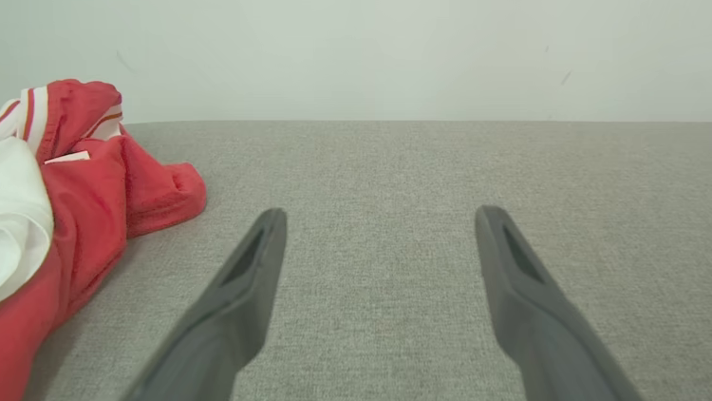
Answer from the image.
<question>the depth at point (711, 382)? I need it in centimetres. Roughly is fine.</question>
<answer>About 20 cm.</answer>
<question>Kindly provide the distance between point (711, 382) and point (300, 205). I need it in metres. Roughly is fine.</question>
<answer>About 0.25 m.</answer>
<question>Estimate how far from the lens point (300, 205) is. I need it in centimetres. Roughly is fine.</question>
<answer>About 32 cm.</answer>
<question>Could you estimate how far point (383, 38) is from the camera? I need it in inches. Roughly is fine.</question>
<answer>About 24 in.</answer>
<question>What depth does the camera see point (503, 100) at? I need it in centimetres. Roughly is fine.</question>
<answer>About 63 cm.</answer>
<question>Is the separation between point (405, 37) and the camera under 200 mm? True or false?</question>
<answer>False.</answer>
